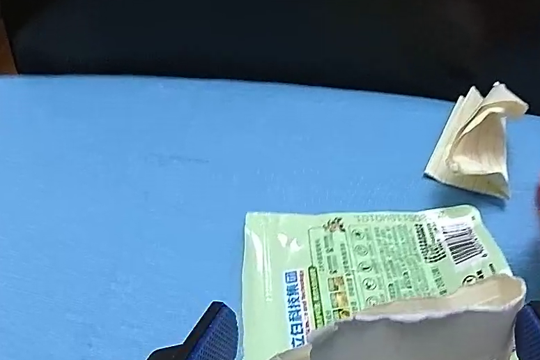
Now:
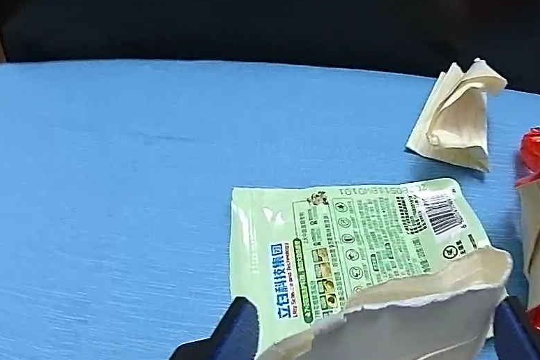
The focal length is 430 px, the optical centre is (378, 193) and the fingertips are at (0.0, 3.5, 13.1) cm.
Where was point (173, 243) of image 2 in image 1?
[183, 268]
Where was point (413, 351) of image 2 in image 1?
out of view
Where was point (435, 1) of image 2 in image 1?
[452, 24]
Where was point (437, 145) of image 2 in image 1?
[456, 171]
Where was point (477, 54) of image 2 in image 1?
[496, 78]
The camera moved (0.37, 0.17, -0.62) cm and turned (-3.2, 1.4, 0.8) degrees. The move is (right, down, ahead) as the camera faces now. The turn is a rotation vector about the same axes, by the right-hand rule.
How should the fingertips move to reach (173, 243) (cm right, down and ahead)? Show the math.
In image 1: (183, 268)
Lens distortion: too large to triangulate
Depth ≈ 18.1 cm
Right of the camera ≈ -9.5 cm
Down from the camera ≈ 2.3 cm
From the fingertips = (right, down, depth) − fingertips = (-9.5, 2.3, 18.1) − (0.0, 3.5, 13.1) = (-9.5, -1.2, 5.0) cm
Is that point where the fingertips would close? no
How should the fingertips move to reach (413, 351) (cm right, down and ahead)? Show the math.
In image 1: out of view, so can't triangulate
Depth ≈ 11.6 cm
Right of the camera ≈ 1.0 cm
Down from the camera ≈ 4.5 cm
From the fingertips = (right, down, depth) − fingertips = (1.0, 4.5, 11.6) − (0.0, 3.5, 13.1) = (1.0, 1.0, -1.5) cm
Is that point where the fingertips would close? yes
